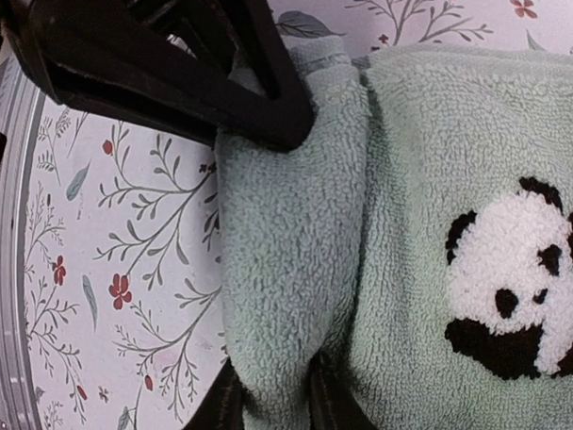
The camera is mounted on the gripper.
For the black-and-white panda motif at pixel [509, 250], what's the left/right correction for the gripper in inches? right 2.5
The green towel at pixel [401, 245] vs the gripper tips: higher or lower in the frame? higher
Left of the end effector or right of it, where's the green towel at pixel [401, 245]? right
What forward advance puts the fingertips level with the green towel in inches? 0.6
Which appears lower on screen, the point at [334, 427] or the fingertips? the point at [334, 427]
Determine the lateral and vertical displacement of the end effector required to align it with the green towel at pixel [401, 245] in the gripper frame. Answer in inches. right 1.5 and up 1.4
